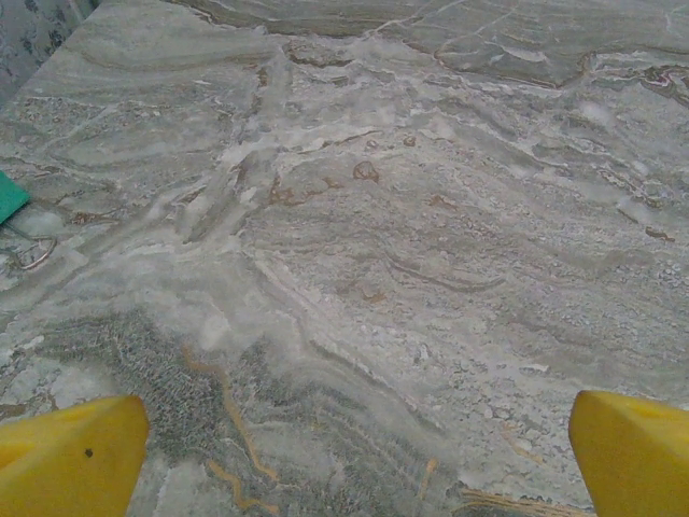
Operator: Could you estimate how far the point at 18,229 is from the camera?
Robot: 20.4 cm
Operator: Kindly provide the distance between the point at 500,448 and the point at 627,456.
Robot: 7.1 cm
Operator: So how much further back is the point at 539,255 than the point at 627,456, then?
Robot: 11.0 cm
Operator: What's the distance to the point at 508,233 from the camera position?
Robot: 19.2 cm
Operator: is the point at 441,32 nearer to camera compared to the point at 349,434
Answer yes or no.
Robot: no
